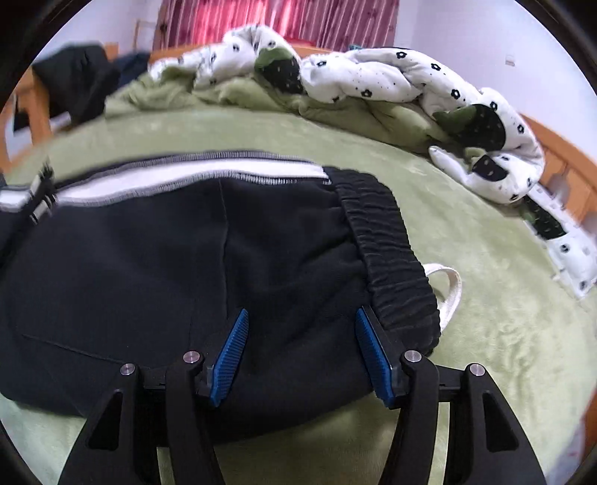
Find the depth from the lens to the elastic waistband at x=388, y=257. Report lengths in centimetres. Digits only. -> 13
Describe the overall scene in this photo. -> A folded black garment with a white stripe and a gathered elastic edge lies on a bed with a light green cover, in front of a two-fingered gripper. A bunched-up blanket, white with dark patterns on one side and green on the other, is pushed toward the far edge of the bed. Reddish curtains hang in the background.
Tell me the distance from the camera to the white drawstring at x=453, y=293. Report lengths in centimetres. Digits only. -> 15
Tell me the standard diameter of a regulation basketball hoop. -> A regulation basketball hoop has an inside diameter of 18 inches, or about 46 centimeters.
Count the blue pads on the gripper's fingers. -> Two blue pads.
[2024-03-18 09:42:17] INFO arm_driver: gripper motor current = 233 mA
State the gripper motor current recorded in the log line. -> The gripper motor current was 233 mA.
